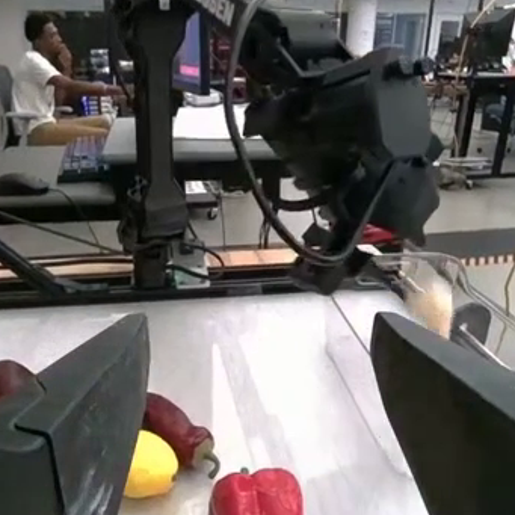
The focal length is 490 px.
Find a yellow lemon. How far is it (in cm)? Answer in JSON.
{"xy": [154, 467], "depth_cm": 39.2}
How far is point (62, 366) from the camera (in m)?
0.079
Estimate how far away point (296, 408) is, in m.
0.510
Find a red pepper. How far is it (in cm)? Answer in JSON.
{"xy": [251, 499], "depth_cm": 33.2}
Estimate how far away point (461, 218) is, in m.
3.946
